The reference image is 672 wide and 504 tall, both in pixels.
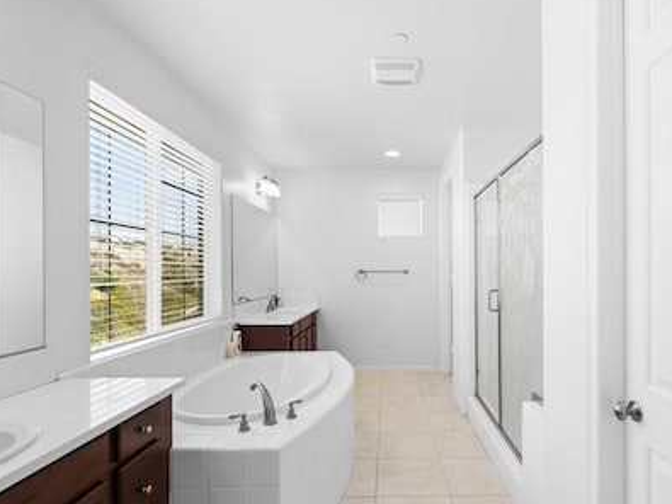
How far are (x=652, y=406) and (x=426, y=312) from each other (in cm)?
430

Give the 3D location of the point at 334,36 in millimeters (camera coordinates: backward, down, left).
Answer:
(-2384, -1092, -10)

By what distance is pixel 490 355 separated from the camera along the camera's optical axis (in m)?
3.23

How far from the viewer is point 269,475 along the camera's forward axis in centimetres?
187

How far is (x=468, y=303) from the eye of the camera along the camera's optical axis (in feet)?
12.6

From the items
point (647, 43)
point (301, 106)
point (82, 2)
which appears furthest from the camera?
point (301, 106)

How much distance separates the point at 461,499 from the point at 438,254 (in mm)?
3365

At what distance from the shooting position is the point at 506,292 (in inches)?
110

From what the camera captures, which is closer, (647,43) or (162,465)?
(647,43)

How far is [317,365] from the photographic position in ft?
11.5

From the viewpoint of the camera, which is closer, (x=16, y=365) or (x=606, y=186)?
(x=606, y=186)

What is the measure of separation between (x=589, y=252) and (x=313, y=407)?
1.67 m

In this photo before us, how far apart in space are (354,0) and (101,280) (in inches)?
69.0

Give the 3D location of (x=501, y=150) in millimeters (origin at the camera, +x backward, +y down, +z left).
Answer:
(-3729, -848, -1409)

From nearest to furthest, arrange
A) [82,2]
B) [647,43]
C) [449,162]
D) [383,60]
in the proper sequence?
1. [647,43]
2. [82,2]
3. [383,60]
4. [449,162]

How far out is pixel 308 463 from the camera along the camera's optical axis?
83.0 inches

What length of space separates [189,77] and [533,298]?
96.3 inches

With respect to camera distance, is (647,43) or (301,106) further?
(301,106)

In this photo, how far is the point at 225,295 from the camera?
383 cm

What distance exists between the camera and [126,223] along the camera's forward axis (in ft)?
8.51

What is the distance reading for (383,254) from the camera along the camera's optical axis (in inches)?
217

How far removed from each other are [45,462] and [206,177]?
8.82 feet

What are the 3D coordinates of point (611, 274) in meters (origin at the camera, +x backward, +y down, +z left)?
(-1.28, 0.07, -0.84)
